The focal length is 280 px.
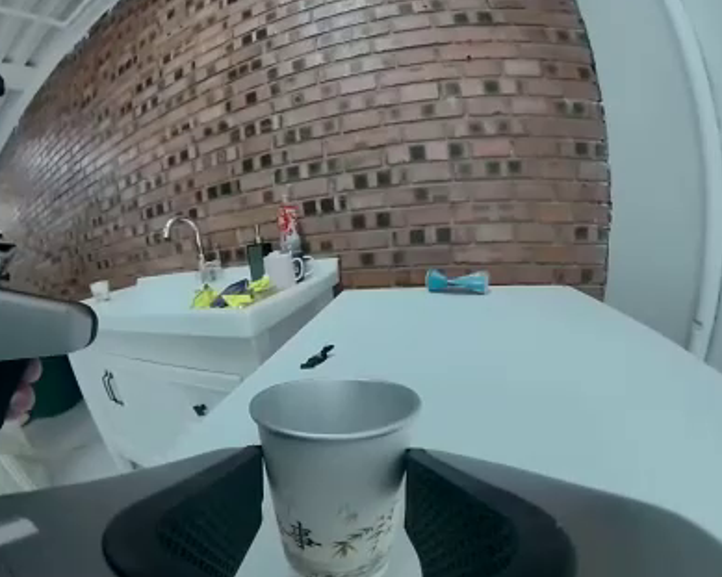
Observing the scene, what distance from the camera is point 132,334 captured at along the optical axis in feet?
1.801

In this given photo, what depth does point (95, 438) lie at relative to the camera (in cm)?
99.7

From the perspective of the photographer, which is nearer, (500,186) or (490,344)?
(490,344)

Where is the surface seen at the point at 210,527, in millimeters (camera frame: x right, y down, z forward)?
(-41, 68, 56)

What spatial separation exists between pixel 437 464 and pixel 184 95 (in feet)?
4.406

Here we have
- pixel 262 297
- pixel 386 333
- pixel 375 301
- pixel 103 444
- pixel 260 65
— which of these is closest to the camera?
pixel 386 333

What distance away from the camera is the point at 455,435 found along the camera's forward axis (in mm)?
205

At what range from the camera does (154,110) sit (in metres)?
0.906

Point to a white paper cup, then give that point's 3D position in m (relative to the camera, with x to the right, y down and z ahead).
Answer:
(333, 479), at (-0.008, 0.058, 0.074)

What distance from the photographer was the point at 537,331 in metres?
0.394

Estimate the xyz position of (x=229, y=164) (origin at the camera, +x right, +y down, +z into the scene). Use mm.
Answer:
(-458, -452, 894)

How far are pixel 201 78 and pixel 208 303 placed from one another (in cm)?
92.2

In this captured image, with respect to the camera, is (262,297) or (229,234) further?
(229,234)

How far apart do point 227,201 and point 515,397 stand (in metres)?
1.021

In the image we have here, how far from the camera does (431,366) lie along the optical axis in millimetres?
320

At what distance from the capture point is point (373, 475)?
0.079m

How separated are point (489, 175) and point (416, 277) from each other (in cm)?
35.9

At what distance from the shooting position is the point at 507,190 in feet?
2.406
